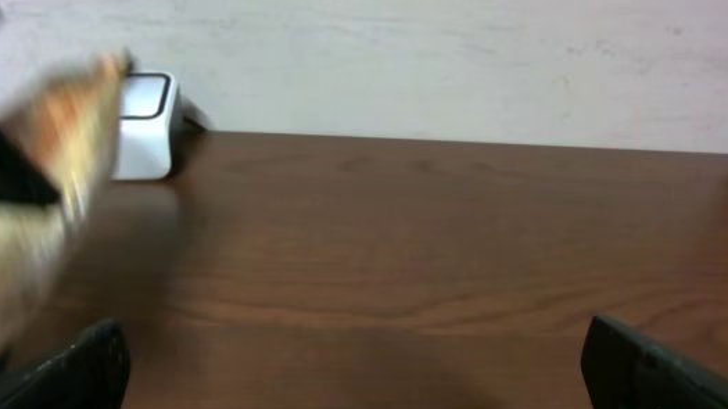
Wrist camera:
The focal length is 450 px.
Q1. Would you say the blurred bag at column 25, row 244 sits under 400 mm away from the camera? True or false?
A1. True

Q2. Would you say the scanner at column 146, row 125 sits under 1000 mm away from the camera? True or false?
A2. True

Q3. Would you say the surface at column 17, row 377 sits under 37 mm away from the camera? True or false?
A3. False

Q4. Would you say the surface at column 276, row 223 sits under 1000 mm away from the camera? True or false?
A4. True

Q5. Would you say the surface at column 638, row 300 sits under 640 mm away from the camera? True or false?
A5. True

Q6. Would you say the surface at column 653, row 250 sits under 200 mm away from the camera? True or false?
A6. False

